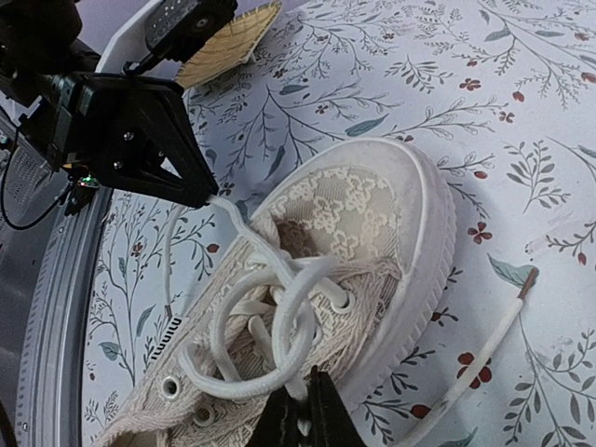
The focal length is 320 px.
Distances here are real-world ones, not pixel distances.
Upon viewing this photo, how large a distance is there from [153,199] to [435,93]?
0.273 metres

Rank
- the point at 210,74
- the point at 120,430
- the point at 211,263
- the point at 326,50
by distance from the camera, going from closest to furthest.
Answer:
the point at 120,430 < the point at 211,263 < the point at 326,50 < the point at 210,74

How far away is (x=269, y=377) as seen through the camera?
80 mm

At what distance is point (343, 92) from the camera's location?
0.258 m

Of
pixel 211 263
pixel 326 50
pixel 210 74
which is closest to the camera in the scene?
pixel 211 263

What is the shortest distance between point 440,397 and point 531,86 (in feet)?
0.713

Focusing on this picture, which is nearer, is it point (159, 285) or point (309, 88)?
point (159, 285)

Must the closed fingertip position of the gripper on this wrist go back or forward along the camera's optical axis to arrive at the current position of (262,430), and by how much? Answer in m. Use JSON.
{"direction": "back", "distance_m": 0.032}

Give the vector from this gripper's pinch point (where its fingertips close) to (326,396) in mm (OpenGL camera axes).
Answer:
(6, 6, 18)

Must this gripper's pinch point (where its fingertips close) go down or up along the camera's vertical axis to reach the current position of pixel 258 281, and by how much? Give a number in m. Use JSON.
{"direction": "up", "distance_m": 0.031}

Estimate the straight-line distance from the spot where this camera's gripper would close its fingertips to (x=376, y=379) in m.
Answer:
0.038

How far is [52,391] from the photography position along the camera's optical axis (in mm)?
214

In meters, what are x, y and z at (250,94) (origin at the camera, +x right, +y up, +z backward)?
(-0.055, 0.141, -0.330)

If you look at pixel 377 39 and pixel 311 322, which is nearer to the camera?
pixel 311 322

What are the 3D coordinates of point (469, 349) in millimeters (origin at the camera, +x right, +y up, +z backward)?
(75, -56, -119)

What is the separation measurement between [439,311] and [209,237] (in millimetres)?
164

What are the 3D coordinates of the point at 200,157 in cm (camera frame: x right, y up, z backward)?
(-5.9, 3.8, -18.0)

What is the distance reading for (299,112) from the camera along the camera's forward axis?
26.8cm

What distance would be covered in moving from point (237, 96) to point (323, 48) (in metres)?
0.112

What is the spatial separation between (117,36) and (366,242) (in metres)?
0.181

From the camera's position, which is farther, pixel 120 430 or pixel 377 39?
pixel 377 39

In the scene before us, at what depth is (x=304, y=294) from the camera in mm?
96

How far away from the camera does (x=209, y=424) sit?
0.090m

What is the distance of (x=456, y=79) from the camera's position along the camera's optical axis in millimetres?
211

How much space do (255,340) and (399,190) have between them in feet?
0.259

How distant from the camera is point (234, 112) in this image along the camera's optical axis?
0.321 metres

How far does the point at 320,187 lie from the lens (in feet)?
0.468
